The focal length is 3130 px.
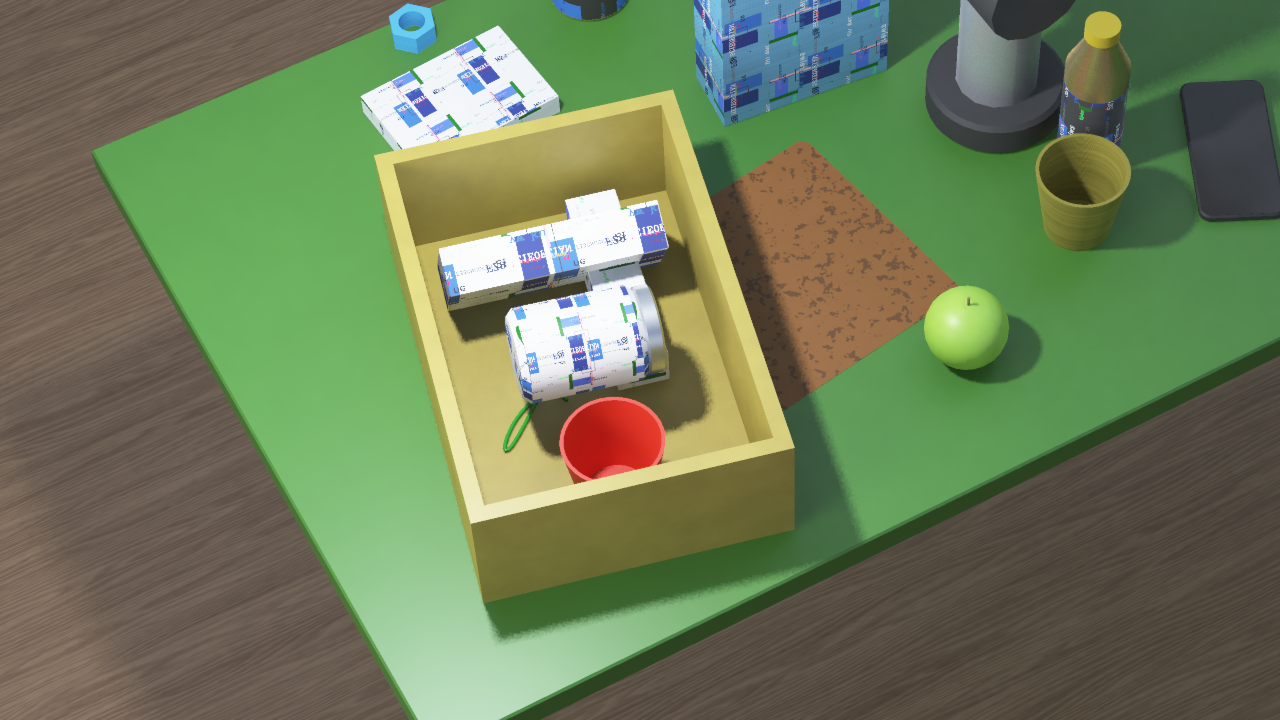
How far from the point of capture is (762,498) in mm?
2497

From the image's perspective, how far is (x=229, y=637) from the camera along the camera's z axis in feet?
11.370

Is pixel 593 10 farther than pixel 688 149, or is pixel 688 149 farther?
pixel 593 10

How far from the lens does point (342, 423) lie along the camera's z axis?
2625 mm

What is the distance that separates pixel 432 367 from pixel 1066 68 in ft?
1.988

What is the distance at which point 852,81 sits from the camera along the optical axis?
281.7cm

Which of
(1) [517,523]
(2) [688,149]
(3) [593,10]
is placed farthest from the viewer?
(3) [593,10]

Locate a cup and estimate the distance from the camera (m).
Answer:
[611, 439], 2.560 m

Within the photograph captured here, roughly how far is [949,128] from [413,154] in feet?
1.578

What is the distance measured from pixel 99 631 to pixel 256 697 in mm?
201

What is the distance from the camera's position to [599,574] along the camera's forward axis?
2.528 metres

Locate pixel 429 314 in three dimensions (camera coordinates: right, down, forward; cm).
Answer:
(-17.1, -3.7, 253.8)

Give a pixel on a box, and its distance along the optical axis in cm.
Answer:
(550,255), 261.1 cm

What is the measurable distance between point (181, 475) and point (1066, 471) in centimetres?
101.0

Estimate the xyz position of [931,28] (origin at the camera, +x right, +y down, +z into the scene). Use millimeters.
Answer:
(265, -302, 2851)

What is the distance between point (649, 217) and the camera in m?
2.622

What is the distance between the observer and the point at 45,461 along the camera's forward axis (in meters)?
3.611

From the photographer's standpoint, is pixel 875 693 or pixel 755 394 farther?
pixel 875 693

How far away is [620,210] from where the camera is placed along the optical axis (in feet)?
8.599
